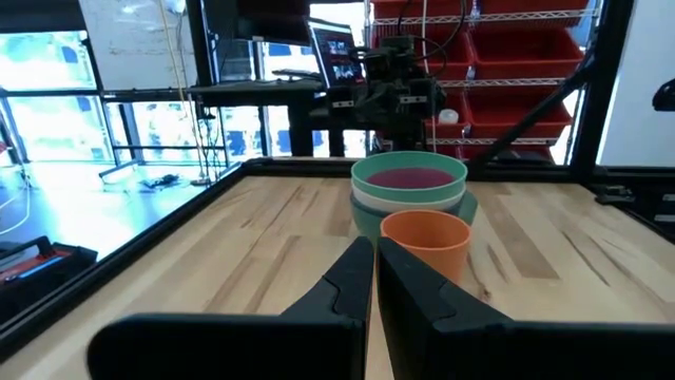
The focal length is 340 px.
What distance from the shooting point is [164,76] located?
3.121 m

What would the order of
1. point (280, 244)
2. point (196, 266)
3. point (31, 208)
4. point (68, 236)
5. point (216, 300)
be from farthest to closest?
1. point (31, 208)
2. point (68, 236)
3. point (280, 244)
4. point (196, 266)
5. point (216, 300)

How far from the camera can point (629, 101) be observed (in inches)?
61.04

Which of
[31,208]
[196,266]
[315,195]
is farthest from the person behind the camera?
[31,208]

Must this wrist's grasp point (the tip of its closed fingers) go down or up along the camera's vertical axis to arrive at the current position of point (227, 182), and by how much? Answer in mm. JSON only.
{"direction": "up", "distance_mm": 43}

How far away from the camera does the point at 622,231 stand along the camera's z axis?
0.507 meters

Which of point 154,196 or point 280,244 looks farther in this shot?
point 154,196

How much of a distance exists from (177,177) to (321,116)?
9.473 feet

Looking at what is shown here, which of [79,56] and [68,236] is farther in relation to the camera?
[79,56]

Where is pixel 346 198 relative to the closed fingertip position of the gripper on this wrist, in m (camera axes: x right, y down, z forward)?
(0.001, -0.008, 0.546)

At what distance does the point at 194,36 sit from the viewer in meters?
1.151

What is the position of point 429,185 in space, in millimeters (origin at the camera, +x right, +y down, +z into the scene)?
(128, -11, 492)

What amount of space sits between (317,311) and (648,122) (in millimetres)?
2091

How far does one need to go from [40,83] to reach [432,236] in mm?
4503

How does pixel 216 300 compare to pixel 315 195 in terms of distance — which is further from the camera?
pixel 315 195

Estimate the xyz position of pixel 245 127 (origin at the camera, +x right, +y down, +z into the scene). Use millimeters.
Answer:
(-959, -662, 3427)

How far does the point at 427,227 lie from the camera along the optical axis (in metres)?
0.346

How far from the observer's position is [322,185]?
733mm

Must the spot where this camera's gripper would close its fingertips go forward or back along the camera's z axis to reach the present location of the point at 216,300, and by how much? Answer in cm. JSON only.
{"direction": "forward", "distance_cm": 26.8}

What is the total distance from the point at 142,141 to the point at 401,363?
4113 mm

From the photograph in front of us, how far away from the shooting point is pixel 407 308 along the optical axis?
0.070 metres

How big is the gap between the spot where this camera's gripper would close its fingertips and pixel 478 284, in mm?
336

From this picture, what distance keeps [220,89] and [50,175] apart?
12.081 ft

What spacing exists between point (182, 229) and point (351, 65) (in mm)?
940

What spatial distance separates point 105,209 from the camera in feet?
9.570

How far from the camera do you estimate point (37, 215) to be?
2829 millimetres

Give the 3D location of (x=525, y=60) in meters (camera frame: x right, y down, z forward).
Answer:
(1.014, -0.725, 1.855)
